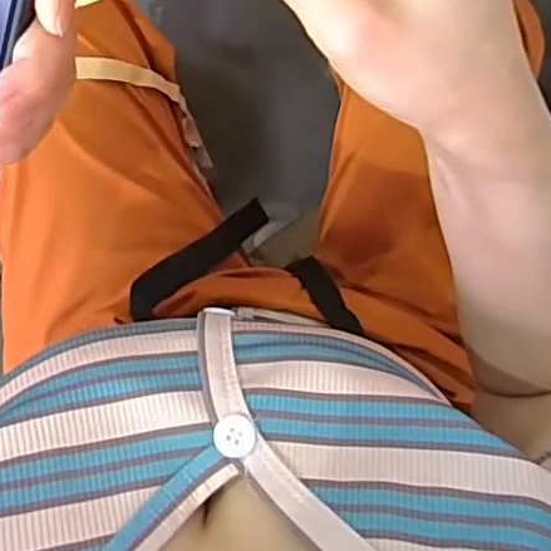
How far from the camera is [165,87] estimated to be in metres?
0.553

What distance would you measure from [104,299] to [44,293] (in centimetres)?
4.2

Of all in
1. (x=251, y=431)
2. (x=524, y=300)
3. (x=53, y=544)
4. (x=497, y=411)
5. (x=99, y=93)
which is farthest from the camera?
(x=99, y=93)

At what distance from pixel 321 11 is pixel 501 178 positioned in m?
0.088

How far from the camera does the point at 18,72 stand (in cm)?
22.1

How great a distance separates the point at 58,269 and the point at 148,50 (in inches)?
7.46

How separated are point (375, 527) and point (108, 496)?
9.4 cm

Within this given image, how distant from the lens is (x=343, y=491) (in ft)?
0.845

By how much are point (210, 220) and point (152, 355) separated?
0.909ft

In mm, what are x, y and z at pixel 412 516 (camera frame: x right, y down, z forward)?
(45, 80, 252)

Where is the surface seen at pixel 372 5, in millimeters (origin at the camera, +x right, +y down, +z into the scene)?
(27, -77, 199)

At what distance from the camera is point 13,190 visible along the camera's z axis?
1.607 ft

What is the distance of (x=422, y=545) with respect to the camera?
0.243m

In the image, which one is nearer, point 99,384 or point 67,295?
point 99,384

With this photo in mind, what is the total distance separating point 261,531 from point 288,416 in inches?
1.59

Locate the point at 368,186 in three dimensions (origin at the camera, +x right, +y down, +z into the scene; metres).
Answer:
(0.066, -0.064, 0.516)

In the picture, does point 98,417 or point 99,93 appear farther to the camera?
point 99,93

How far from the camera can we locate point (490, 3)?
20.6 centimetres

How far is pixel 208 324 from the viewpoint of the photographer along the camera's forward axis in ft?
0.984

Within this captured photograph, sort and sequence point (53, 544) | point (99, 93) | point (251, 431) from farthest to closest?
point (99, 93), point (251, 431), point (53, 544)

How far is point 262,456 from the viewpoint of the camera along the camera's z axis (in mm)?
266

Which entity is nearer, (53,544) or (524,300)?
(53,544)

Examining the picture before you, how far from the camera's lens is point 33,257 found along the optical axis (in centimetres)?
49.6
